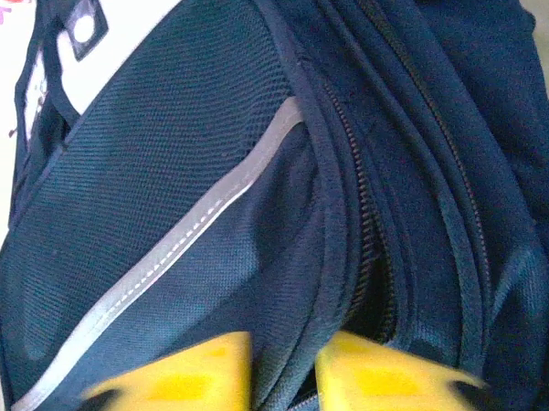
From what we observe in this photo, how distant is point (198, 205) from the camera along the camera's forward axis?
0.13 metres

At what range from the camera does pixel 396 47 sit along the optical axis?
0.362 feet

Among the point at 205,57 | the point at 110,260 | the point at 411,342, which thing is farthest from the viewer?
the point at 110,260

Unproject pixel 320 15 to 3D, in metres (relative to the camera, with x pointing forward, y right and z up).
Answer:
(0.114, 0.015, 0.061)

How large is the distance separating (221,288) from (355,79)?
0.08 m

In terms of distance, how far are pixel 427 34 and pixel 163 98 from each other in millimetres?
99

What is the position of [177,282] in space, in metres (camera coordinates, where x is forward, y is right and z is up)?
(0.127, -0.035, -0.028)

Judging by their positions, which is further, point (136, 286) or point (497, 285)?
point (136, 286)

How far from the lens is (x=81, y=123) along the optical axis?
173mm

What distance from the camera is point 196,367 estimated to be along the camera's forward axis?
7.2cm

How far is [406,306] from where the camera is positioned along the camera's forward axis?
9.0 centimetres

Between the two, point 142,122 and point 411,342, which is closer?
point 411,342

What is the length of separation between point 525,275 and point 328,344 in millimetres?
67

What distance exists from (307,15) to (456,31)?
0.183 ft

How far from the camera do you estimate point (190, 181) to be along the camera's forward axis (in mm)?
131

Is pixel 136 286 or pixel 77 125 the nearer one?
pixel 136 286

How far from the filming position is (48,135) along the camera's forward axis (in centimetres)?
20.0

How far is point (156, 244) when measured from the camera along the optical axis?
137mm

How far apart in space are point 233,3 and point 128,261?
0.11 m

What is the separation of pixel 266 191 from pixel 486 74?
3.42 inches

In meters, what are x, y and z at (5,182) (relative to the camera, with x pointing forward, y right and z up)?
(0.502, -0.382, 0.033)

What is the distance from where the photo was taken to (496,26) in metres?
0.13

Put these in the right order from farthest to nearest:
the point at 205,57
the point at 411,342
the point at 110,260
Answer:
the point at 110,260 > the point at 205,57 > the point at 411,342
